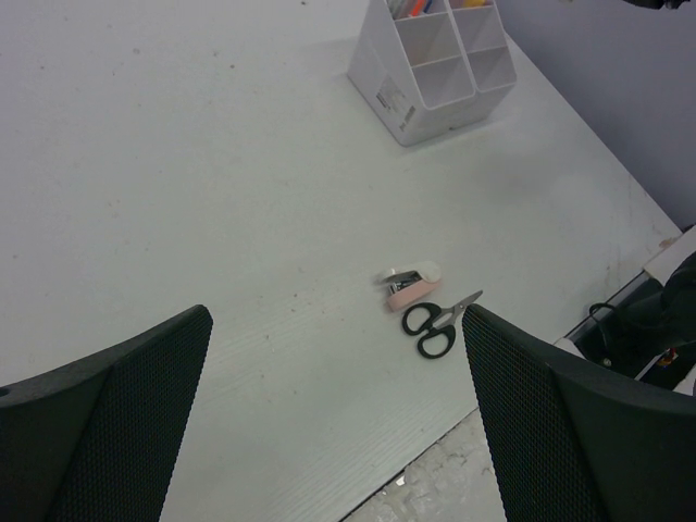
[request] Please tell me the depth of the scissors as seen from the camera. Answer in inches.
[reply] 17.7 inches.
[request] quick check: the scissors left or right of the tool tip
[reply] Right.
